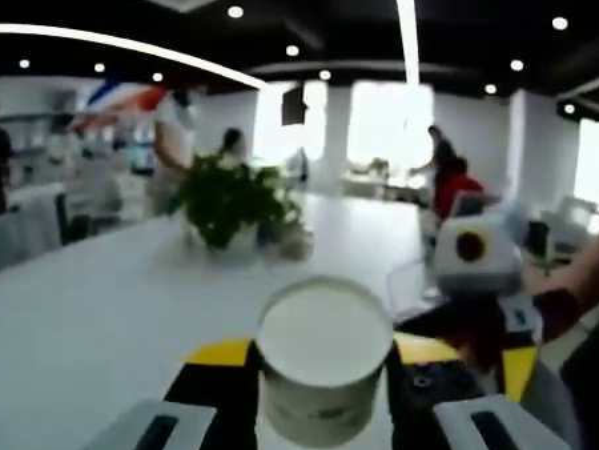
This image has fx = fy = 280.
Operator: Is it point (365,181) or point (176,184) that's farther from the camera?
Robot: point (365,181)
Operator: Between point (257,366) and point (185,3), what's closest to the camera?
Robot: point (257,366)
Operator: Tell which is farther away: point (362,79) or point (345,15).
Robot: point (362,79)
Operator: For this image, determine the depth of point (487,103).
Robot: approximately 4.07 meters
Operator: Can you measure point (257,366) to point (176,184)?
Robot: approximately 1.51 meters
